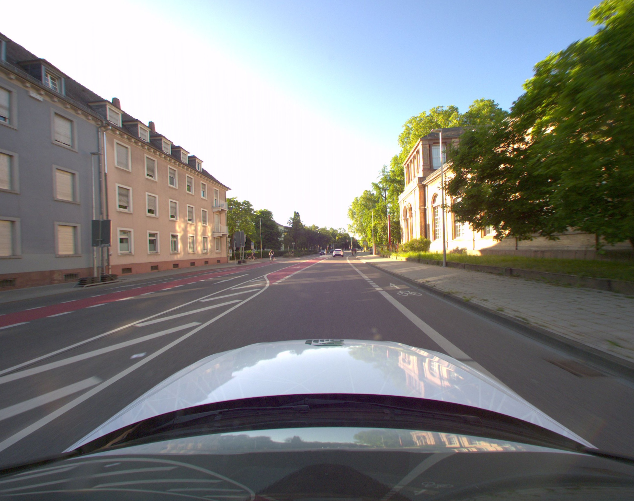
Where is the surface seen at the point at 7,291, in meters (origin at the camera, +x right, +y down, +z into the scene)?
(-15.54, 2.09, 11.73)

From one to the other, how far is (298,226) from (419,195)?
34738 millimetres

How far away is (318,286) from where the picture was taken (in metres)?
9.66

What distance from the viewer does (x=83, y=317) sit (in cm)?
587

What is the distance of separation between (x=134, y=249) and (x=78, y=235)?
4.33 m

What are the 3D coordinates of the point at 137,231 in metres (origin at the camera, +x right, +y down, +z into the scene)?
(-15.64, -1.51, 20.16)

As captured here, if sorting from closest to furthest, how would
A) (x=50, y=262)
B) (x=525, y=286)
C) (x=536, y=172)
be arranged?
(x=536, y=172)
(x=525, y=286)
(x=50, y=262)

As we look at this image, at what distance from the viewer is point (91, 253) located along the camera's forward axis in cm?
1633

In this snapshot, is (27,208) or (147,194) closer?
(27,208)

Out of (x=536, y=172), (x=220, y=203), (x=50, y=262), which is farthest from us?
(x=220, y=203)

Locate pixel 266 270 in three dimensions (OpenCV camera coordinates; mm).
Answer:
(-4204, 1648, 18165)

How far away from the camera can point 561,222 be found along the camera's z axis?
7.40 meters

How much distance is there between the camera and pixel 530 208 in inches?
340

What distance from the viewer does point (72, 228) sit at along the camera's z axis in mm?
15355

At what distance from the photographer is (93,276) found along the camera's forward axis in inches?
642

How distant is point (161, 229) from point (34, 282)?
10.4 meters

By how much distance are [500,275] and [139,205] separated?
85.0 ft

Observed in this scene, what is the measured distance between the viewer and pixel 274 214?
69440 millimetres

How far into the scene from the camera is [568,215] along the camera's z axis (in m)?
7.68

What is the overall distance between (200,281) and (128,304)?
17.9ft

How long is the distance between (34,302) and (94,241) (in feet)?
28.3

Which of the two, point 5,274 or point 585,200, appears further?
point 5,274

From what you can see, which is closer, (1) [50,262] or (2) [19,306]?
(2) [19,306]
